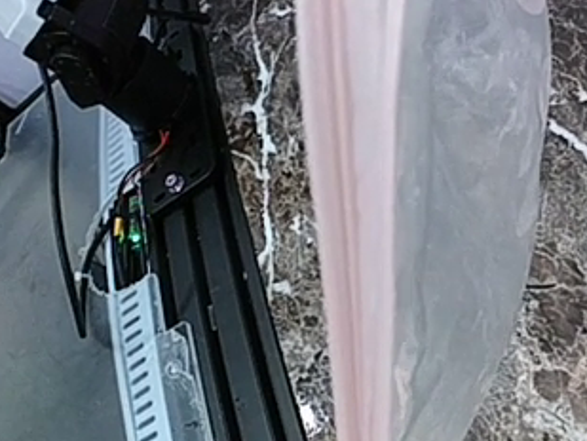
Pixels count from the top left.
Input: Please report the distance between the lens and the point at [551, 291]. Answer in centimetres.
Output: approximately 29.4 centimetres
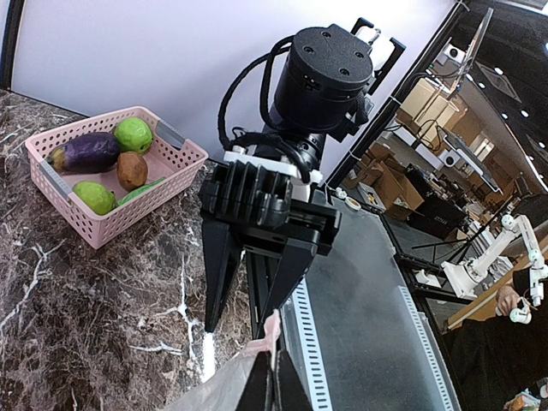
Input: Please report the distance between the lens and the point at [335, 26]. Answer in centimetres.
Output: approximately 18.7 centimetres
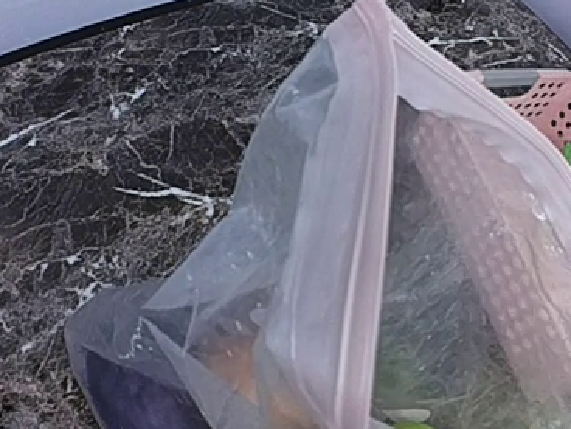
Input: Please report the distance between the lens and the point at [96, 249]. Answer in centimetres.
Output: approximately 38.1 centimetres
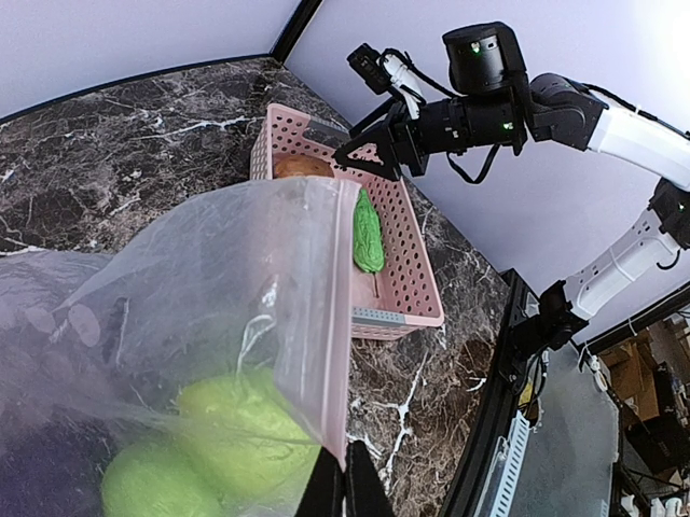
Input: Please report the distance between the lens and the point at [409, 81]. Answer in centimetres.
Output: approximately 35.3 centimetres
